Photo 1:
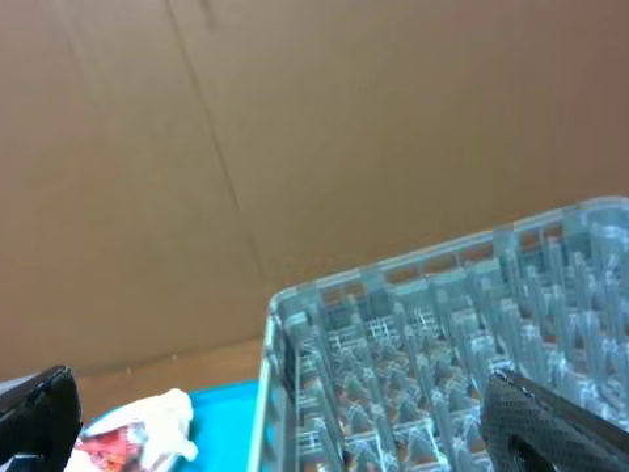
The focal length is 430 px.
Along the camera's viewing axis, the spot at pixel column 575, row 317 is 516 millimeters out.
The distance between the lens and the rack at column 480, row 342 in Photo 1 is 544 millimeters.
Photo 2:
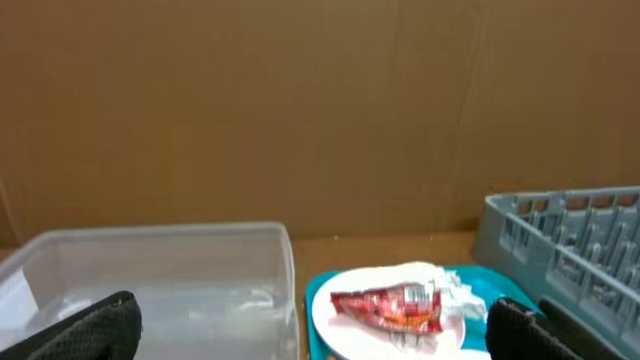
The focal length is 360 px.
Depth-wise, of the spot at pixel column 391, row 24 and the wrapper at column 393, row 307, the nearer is the wrapper at column 393, row 307.
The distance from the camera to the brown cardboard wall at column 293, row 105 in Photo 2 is 594 millimeters.
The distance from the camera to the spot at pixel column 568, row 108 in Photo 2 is 661 millimeters.
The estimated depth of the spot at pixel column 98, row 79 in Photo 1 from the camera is 598 millimeters.
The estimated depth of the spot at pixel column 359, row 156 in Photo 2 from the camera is 640 millimeters.
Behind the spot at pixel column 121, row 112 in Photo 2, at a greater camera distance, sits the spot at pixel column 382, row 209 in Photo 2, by 110 millimeters.
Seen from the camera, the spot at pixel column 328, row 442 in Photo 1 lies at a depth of 385 millimeters.
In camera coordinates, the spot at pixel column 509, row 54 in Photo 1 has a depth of 587 millimeters.
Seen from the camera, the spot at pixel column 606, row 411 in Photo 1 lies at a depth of 412 millimeters.
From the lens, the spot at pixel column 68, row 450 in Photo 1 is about 88 millimeters away.
